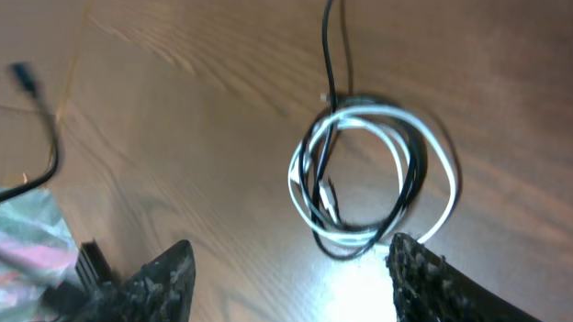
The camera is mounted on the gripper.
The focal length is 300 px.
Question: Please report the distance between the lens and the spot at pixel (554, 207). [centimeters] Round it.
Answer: 18cm

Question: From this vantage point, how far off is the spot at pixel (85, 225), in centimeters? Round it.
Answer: 61cm

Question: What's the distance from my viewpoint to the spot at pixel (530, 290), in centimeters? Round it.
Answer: 18cm

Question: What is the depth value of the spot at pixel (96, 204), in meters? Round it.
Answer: 0.59m

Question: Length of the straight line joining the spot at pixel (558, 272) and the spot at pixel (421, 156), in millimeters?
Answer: 103mm

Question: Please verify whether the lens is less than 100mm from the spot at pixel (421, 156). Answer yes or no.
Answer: no

